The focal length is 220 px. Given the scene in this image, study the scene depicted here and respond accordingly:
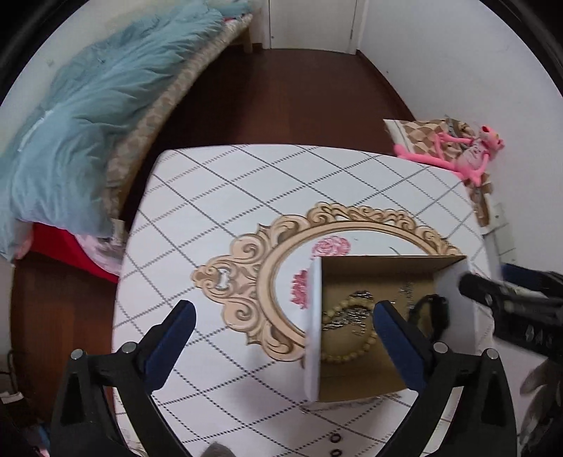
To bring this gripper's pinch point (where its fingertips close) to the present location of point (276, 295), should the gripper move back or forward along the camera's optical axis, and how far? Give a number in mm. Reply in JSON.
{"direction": "forward", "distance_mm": 100}

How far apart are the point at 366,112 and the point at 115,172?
129.9 centimetres

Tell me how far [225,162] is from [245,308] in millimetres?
213

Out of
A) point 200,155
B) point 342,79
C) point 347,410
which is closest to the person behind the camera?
point 347,410

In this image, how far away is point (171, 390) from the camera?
18.0 centimetres

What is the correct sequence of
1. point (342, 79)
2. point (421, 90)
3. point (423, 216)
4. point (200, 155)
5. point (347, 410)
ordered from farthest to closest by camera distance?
point (342, 79) → point (421, 90) → point (200, 155) → point (423, 216) → point (347, 410)

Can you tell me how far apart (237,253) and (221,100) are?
4.146 ft

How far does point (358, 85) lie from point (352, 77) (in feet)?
0.49

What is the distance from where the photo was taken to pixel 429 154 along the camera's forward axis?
618 mm

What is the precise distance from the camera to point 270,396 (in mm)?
185

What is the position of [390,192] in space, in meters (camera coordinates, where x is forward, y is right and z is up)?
(0.285, 0.158, 0.067)

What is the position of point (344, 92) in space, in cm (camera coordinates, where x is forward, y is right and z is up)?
(116.4, 41.5, 98.1)

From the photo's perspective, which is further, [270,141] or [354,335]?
[270,141]

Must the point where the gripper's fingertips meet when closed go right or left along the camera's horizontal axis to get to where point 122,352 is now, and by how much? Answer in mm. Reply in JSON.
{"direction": "left", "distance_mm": 61}

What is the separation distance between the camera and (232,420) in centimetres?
17.1

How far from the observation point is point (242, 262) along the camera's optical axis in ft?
0.80

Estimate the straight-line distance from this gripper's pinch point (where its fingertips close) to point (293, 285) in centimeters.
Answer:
10.7

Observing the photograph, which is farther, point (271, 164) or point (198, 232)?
point (271, 164)

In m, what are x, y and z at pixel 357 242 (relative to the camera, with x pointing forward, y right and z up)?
(0.255, 0.092, -0.005)

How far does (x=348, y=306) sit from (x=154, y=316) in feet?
0.74

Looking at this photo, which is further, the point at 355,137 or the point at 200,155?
the point at 355,137

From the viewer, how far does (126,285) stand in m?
0.23

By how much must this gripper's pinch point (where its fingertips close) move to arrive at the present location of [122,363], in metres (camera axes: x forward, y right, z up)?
(-0.079, -0.057, -0.010)

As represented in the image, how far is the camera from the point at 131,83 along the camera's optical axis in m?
0.30

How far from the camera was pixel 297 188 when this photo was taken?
285 mm

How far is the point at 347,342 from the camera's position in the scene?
0.21 metres

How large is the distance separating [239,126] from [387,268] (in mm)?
1052
